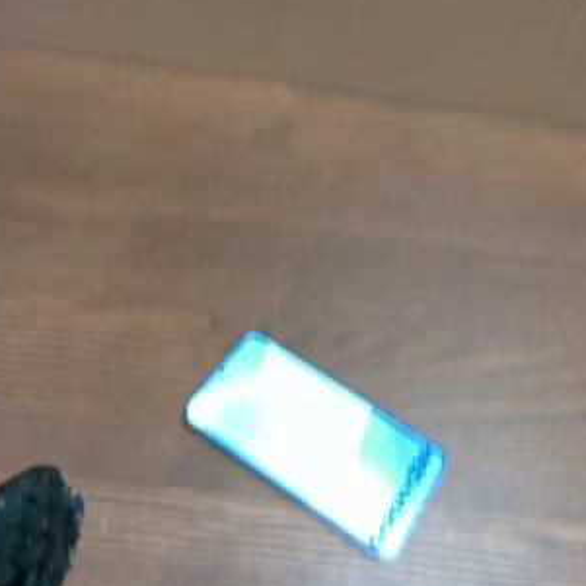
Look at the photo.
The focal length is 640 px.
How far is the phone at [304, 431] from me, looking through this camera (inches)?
approximately 15.8 inches

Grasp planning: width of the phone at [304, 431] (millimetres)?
approximately 74 millimetres

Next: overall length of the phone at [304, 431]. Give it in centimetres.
approximately 15.9 centimetres

